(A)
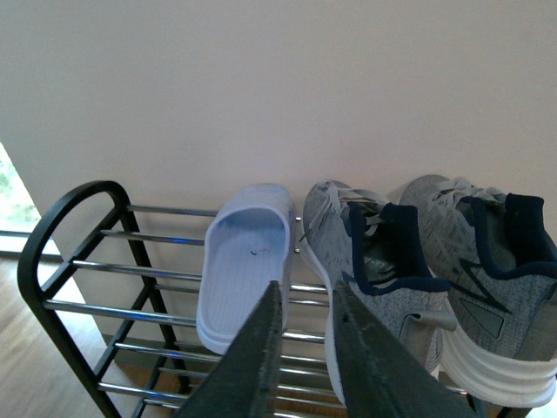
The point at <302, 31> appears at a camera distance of 15 inches.
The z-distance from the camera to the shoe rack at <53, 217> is 15 inches.
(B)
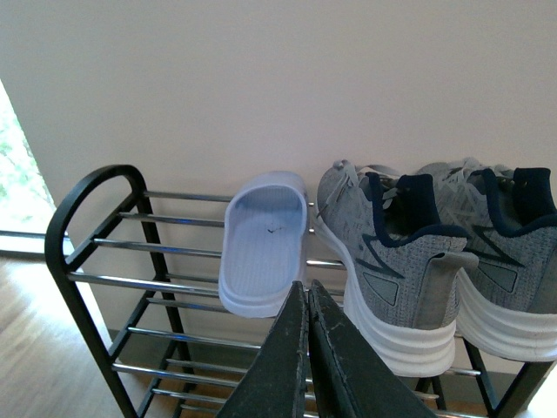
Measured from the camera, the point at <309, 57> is 17 inches away.
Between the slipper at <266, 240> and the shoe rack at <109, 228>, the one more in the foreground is the slipper.
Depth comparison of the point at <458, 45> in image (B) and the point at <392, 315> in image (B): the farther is the point at <458, 45> in image (B).
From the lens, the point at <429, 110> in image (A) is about 16 inches away.
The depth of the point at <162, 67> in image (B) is 18 inches.
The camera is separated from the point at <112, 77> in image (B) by 18 inches.
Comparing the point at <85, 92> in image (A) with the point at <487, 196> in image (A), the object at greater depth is the point at <85, 92> in image (A).
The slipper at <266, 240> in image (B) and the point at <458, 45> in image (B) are 12 inches apart.
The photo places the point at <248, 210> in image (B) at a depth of 17 inches.
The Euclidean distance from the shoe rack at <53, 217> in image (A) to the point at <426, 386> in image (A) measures 16 inches.
